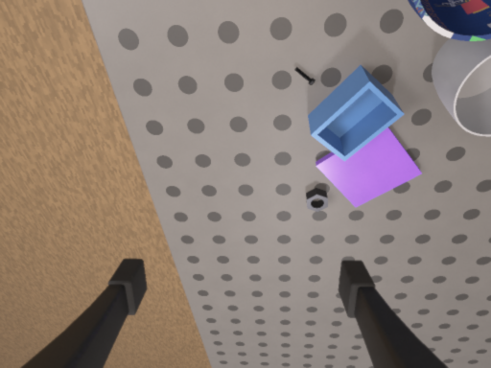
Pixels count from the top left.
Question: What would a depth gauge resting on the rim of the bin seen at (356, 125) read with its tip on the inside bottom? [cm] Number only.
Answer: 3.5

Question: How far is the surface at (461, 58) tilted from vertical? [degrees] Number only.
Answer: 2

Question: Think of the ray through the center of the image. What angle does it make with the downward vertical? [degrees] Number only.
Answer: 40

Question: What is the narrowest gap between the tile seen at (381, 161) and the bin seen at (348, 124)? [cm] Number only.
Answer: 0.8

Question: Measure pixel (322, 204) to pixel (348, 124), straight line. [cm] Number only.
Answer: 11.2

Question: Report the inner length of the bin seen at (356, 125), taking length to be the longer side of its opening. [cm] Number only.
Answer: 6.1

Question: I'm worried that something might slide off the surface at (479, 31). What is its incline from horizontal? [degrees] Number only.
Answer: 86

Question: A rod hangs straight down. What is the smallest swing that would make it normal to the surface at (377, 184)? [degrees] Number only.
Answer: 0

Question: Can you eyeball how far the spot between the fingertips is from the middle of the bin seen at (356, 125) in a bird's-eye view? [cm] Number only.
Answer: 9.7

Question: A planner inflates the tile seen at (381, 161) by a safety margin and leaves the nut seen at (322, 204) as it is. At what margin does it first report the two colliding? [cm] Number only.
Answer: 1.6

